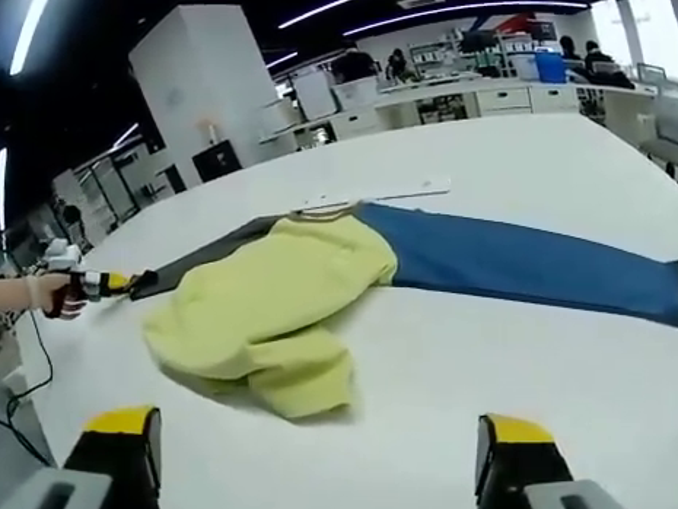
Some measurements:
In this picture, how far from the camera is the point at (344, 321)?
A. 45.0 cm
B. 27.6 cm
B

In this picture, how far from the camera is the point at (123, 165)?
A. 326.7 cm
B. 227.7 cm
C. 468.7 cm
C

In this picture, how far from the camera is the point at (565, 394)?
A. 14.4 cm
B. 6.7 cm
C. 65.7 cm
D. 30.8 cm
A

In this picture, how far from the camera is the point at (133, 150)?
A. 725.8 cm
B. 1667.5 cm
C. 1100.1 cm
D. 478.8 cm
D

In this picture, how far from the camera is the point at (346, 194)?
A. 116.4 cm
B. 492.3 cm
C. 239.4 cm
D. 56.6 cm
D

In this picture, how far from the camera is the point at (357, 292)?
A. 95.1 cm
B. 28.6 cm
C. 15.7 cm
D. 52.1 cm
B

